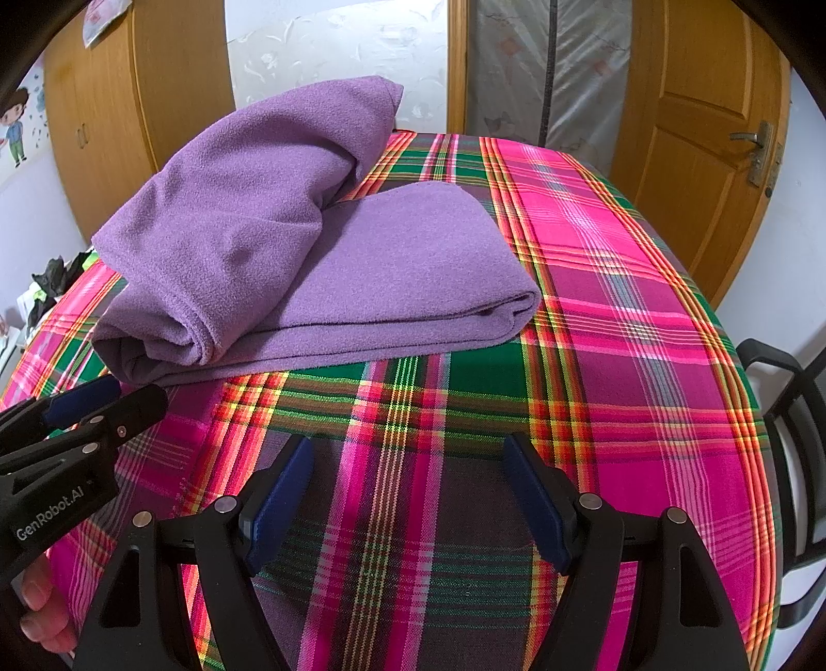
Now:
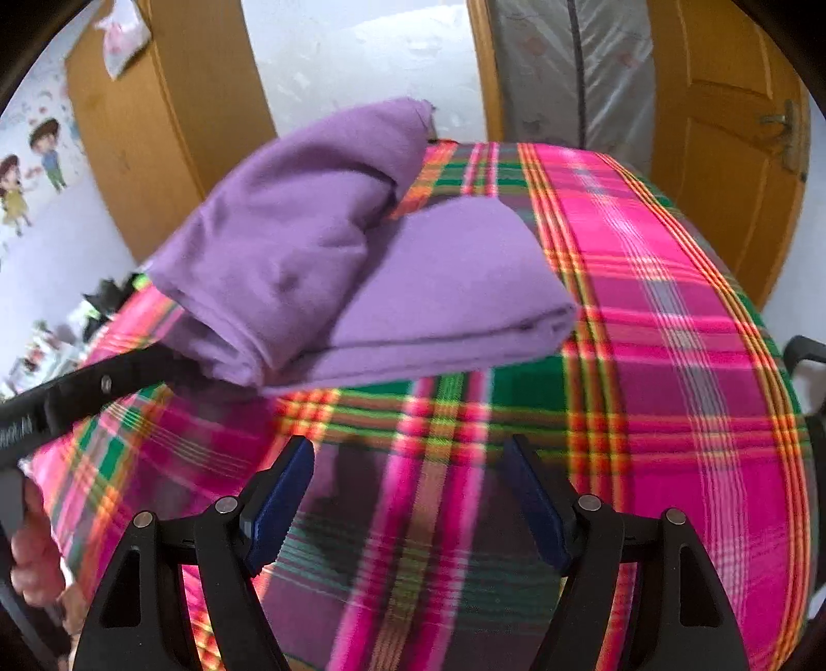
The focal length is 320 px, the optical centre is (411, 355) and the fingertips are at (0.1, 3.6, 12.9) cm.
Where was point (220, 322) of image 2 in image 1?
[166, 296]
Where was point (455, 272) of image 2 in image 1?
[413, 254]
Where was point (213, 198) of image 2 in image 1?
[169, 166]
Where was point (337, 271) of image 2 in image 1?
[292, 247]
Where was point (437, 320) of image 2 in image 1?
[395, 301]
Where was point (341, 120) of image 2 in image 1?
[308, 93]
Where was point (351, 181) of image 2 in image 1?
[312, 156]
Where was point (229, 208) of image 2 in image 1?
[184, 176]
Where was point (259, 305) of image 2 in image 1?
[208, 278]
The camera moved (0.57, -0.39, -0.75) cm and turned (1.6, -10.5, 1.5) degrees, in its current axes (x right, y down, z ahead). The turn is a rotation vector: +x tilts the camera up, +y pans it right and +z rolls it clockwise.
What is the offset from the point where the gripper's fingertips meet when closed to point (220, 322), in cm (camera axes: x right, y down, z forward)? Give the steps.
Same point in image 1: (166, 296)
Lens distortion: too large to triangulate
Depth by eye ~ 12.6 cm
Right of the camera ~ -8.7 cm
Down from the camera ~ -1.5 cm
Offset = (right, down, depth) - fingertips = (-8.7, -1.5, 12.6) - (0.1, 3.6, 12.9) = (-8.8, -5.1, -0.3) cm
Is that point where the fingertips would close? no
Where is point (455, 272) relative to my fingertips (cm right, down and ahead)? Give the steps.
Same point in image 1: (413, 254)
Lens distortion: too large to triangulate
Depth by eye ~ 16.0 cm
Right of the camera ~ 2.3 cm
Down from the camera ~ -4.3 cm
Offset = (right, down, depth) - fingertips = (2.3, -4.3, 16.0) - (0.1, 3.6, 12.9) = (2.2, -7.9, 3.1) cm
Is that point where the fingertips would close? no
